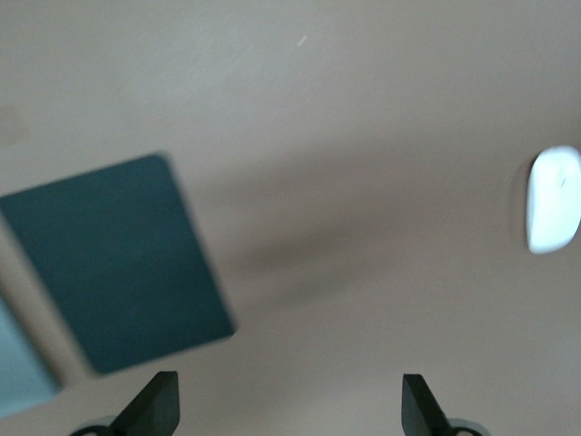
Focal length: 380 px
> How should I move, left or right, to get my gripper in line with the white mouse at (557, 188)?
Right!
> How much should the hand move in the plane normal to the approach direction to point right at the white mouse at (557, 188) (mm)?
You'd move 270 millimeters right and 95 millimeters up.
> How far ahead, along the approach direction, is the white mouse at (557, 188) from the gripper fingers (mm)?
Something like 249 millimeters.
